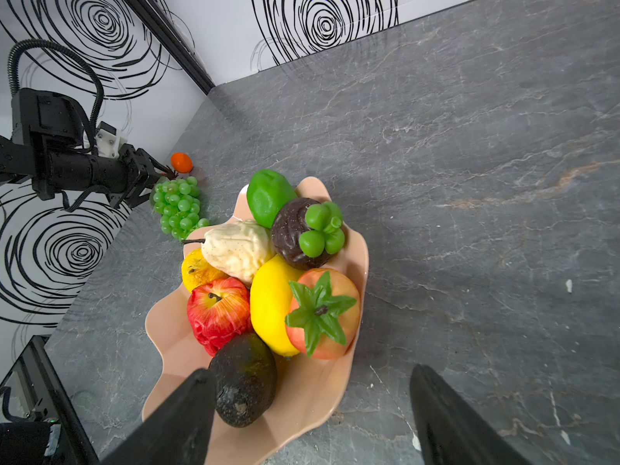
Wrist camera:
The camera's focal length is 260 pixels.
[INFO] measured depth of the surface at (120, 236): 59cm
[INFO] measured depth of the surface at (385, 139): 33cm
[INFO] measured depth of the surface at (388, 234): 27cm
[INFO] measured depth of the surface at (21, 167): 33cm
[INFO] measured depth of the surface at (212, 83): 80cm
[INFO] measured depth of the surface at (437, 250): 24cm
